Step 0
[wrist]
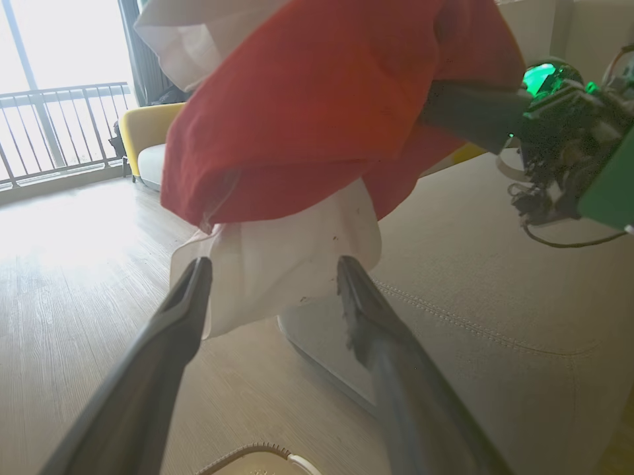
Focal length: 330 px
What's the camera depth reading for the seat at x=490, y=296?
Approx. 0.45m

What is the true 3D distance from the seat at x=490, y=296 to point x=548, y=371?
Approx. 0.10m

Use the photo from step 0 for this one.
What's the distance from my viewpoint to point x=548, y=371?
Approx. 0.38m

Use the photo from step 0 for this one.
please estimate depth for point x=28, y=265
Approx. 1.37m

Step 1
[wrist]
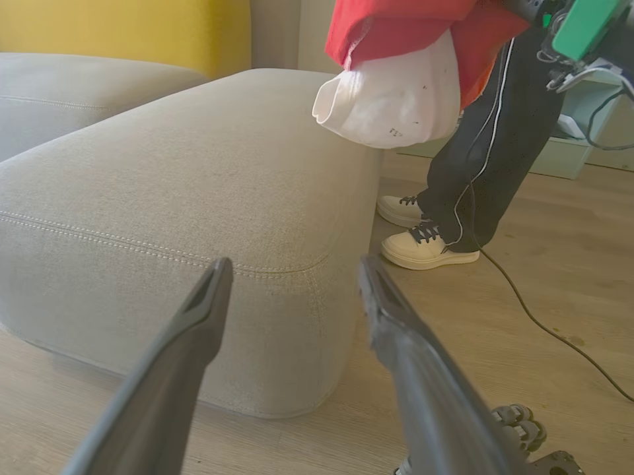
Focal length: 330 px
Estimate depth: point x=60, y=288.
Approx. 0.38m

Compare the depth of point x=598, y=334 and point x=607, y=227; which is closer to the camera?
Point x=598, y=334

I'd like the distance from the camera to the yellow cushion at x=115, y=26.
Approx. 1.09m

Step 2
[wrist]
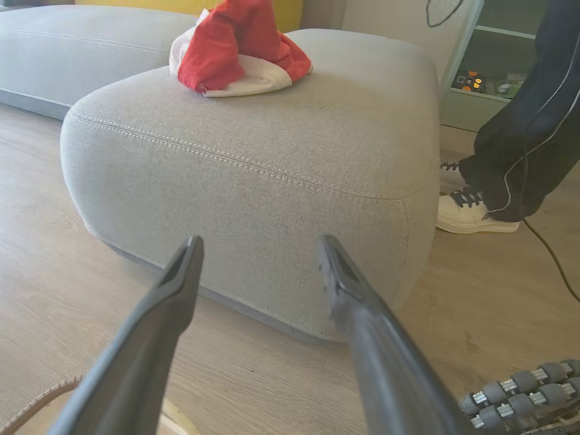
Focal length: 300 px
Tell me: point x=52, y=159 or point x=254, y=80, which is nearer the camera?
Point x=254, y=80

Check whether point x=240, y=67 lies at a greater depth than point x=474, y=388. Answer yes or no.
No

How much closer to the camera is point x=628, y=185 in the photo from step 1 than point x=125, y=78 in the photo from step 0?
1.54m

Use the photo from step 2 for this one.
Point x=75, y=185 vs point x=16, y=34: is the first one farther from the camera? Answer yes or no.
No

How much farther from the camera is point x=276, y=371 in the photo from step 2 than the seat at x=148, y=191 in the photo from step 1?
0.12m

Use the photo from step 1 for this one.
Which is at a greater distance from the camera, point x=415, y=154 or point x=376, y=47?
Point x=415, y=154

